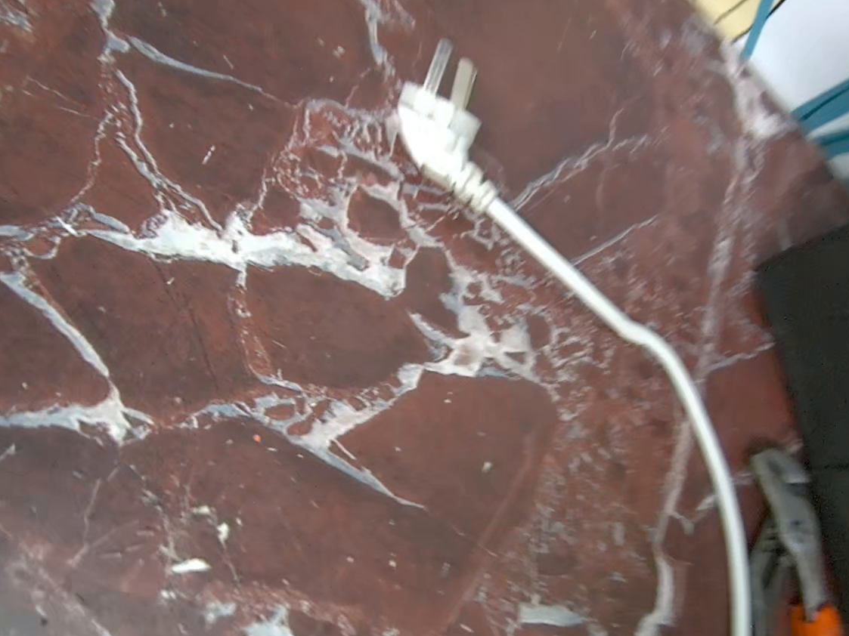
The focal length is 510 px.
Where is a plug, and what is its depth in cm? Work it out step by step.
Position in the image: (439, 125)
Edge pixels: (400, 136), (479, 122)
Apparent span = √((479 − 400)² + (136 − 122)²) = 80 px
True span ≈ 4.0 cm
Depth = focal length × true span / apparent span = 510 × 4.0 / 80 = 25.5 cm
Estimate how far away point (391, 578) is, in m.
0.205
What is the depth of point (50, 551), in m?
0.165
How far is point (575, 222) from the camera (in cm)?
26.4
